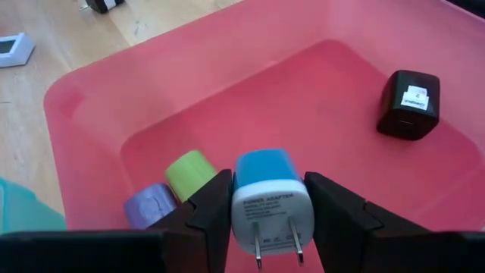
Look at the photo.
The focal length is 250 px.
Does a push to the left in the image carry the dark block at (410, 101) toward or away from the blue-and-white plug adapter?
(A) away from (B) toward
(B) toward
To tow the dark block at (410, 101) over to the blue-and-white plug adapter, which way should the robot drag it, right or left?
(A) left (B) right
(A) left
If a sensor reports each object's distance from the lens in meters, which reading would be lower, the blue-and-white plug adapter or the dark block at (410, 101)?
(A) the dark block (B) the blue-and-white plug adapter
(B) the blue-and-white plug adapter
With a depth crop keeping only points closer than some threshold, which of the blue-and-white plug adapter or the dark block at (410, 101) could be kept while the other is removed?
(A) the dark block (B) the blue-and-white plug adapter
(B) the blue-and-white plug adapter
